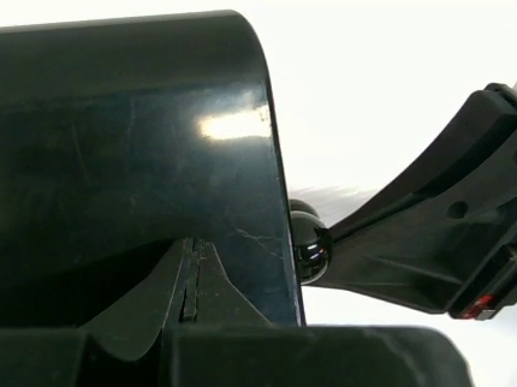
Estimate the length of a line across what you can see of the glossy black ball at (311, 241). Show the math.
True size ≈ 2.9 cm
Endpoints: (309, 213), (315, 280)
Size in pixels = √((315 − 309)² + (280 − 213)²) = 67 px
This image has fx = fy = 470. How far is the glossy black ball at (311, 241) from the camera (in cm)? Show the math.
Depth = focal length × true size ÷ size in pixels = 470 × 2.9 ÷ 67 = 20.3 cm
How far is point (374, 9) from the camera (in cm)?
36.8
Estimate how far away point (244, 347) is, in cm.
3.3
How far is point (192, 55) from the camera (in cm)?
15.0
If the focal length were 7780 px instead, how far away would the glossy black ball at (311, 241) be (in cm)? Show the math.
Depth = focal length × true size ÷ size in pixels = 7780 × 2.9 ÷ 67 = 336.7 cm
